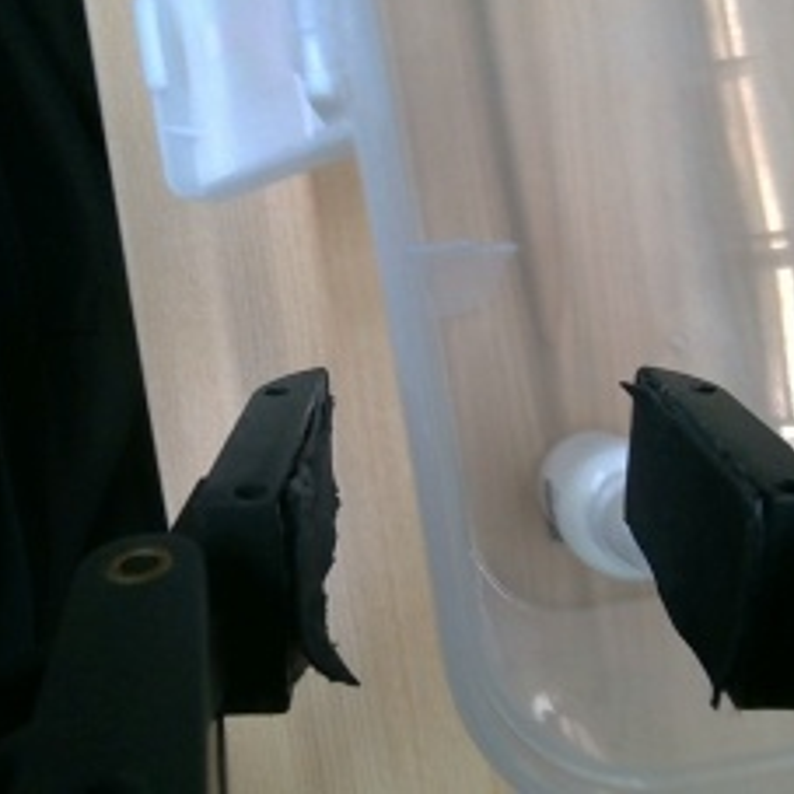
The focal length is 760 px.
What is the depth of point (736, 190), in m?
0.221
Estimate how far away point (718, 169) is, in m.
0.221
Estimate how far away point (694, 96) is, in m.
0.221
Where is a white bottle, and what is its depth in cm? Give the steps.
Pixel: (589, 508)
Edges: (580, 435), (602, 570)
Apparent size = √((602 − 580)² + (570 − 435)²) = 137 px
Real size ≈ 3.8 cm
Depth = focal length × real size ÷ apparent size = 760 × 3.8 ÷ 137 = 21.1 cm
